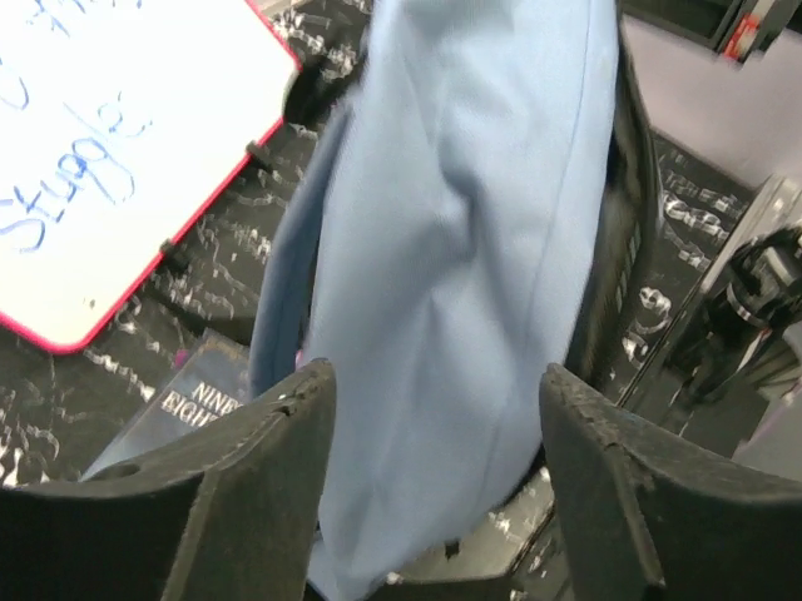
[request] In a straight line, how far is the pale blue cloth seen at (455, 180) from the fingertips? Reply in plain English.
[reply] 0.072 m, roughly.
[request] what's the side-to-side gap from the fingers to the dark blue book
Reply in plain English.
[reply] 0.204 m left to line up with the dark blue book.
